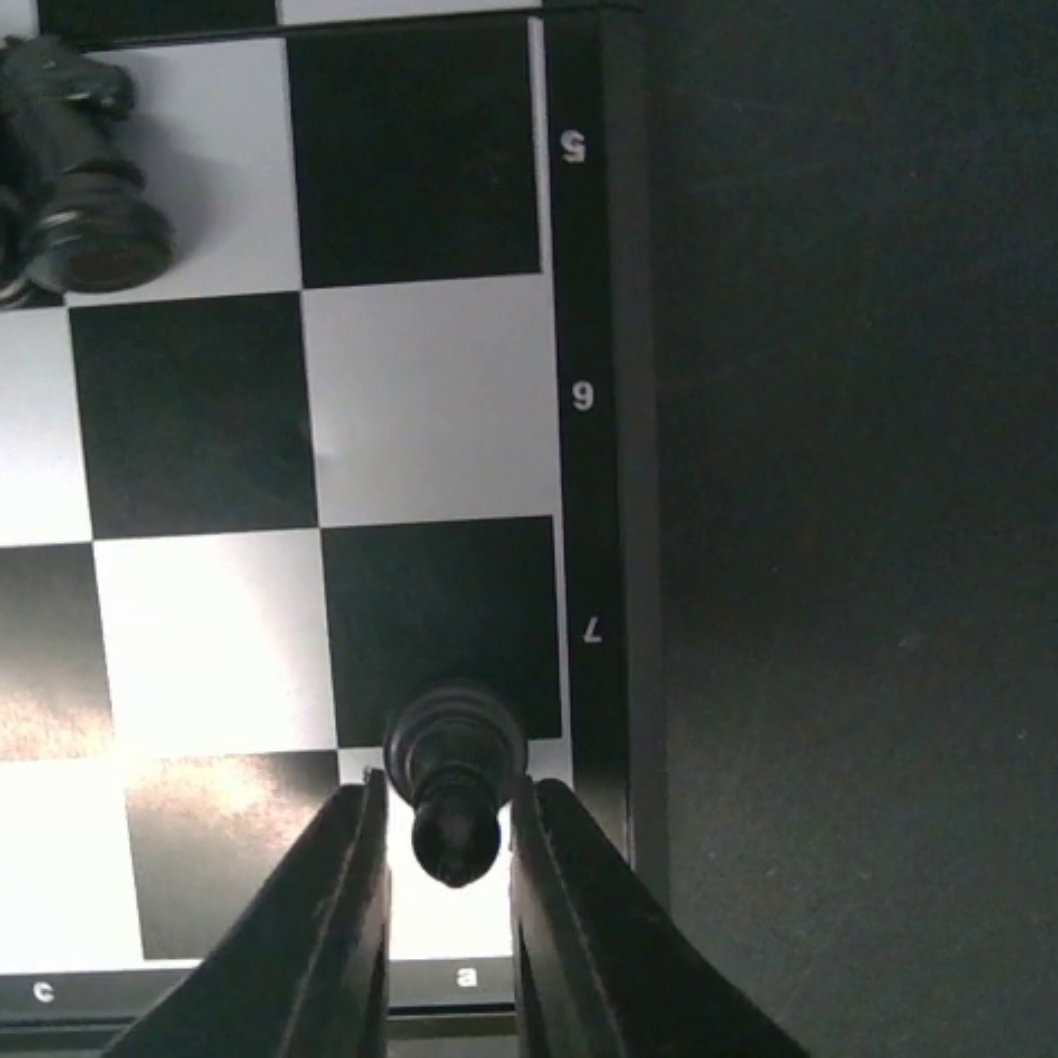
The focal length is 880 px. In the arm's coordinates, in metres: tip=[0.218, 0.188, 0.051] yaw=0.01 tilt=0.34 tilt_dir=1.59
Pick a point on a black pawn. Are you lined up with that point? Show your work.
Black pawn: at (457, 750)
Spot straight below the gripper: (450, 828)
Error right in the image: about 0.001 m
Error up in the image: about 0.003 m
Image right, in the arm's axes = (cos(yaw), sin(yaw)) = (cos(0.01), sin(0.01)) = (1.000, 0.010)
Image up, in the arm's axes = (-sin(yaw), cos(yaw)) = (-0.010, 1.000)
Move = error right * image right + error up * image up = 0.001 * (1.000, 0.010) + 0.003 * (-0.010, 1.000) = (0.001, 0.003) m
Target = tip + move = (0.218, 0.188) + (0.001, 0.003) = (0.219, 0.191) m
Distance to move = sqrt(0.001^2 + 0.003^2) = 0.003 m
Lined up (within 0.02 m)? 0.003 < 0.02, so yes
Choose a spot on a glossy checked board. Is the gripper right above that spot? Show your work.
Glossy checked board: at (83, 593)
Spot straight below the gripper: (450, 828)
Error right in the image: about -0.051 m
Error up in the image: about 0.021 m
Image right, in the arm's axes = (cos(yaw), sin(yaw)) = (cos(0.01), sin(0.01)) = (1.000, 0.010)
Image up, in the arm's axes = (-sin(yaw), cos(yaw)) = (-0.010, 1.000)
Move = error right * image right + error up * image up = -0.051 * (1.000, 0.010) + 0.021 * (-0.010, 1.000) = (-0.051, 0.020) m
Target = tip + move = (0.218, 0.188) + (-0.051, 0.020) = (0.167, 0.208) m
Distance to move = sqrt((-0.051)^2 + 0.020^2) = 0.055 m
Lined up (within 0.02 m)? 0.055 >= 0.02, so no
